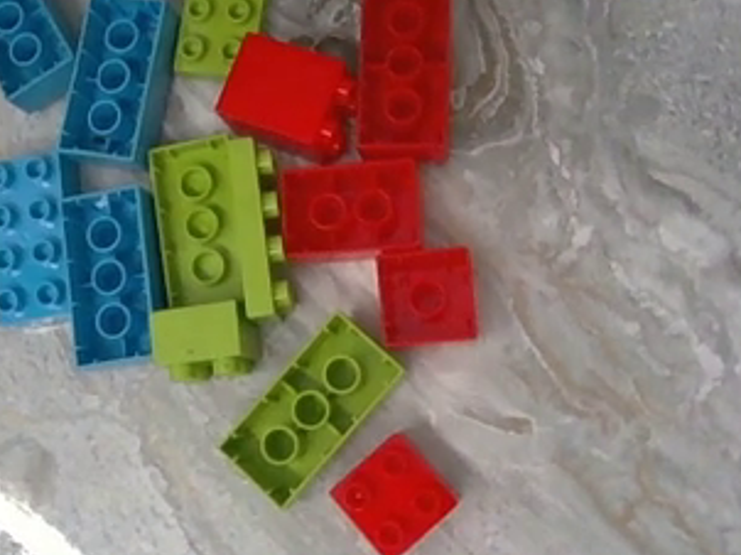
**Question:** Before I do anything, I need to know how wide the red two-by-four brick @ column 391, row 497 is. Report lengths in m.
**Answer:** 0.031 metres

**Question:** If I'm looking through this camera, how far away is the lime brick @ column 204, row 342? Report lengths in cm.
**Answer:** 32.8 centimetres

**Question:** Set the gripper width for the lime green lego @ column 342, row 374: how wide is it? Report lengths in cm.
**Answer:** 3.1 centimetres

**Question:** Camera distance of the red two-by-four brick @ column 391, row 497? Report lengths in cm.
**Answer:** 32.1 centimetres

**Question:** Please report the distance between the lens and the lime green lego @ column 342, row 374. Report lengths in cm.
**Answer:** 33.6 centimetres

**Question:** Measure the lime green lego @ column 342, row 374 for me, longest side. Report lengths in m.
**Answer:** 0.064 metres

